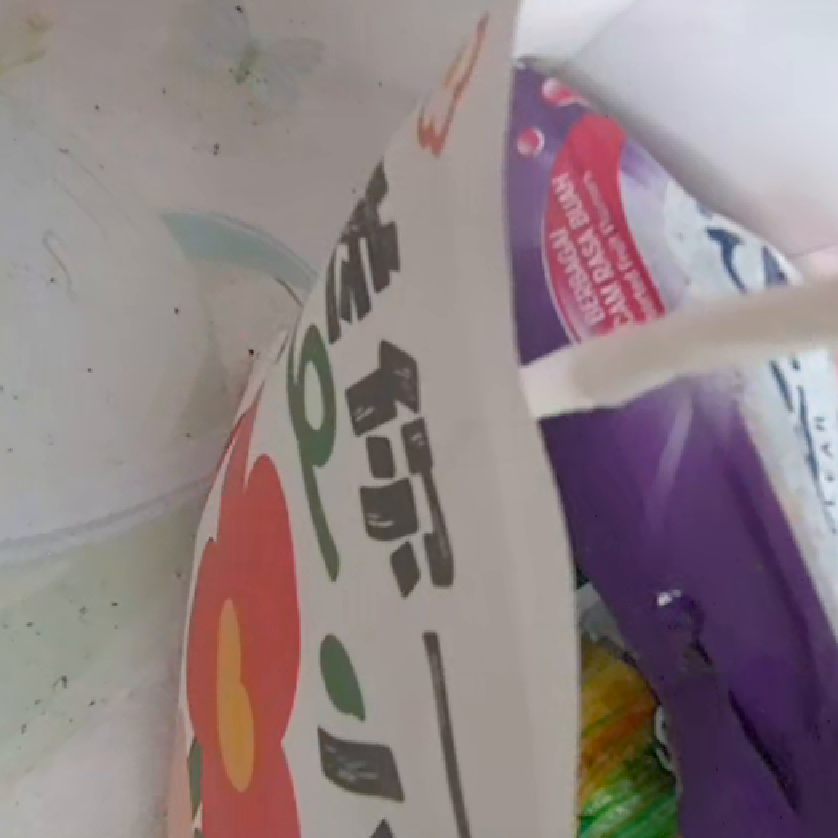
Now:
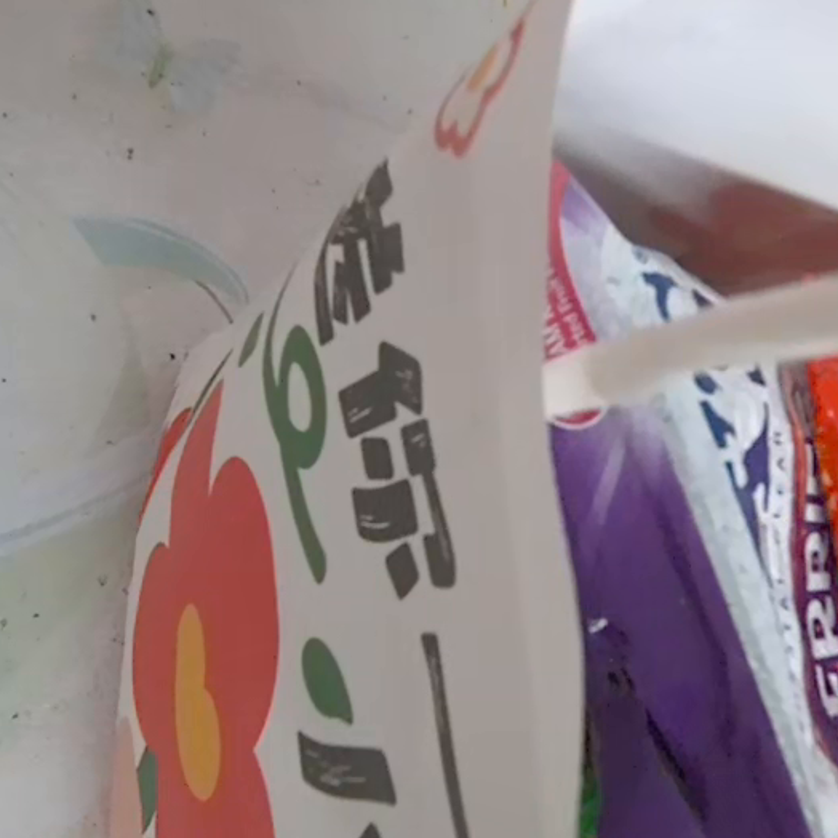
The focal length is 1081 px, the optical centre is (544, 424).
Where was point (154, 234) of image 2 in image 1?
[237, 230]
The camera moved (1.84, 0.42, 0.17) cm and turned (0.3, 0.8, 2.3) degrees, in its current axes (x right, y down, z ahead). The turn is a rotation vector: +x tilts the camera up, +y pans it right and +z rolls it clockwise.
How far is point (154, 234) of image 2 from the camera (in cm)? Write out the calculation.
In image 1: (237, 230)
Lens distortion: small, but non-square pixels can throw off triangulation
Depth ≈ 34.2 cm
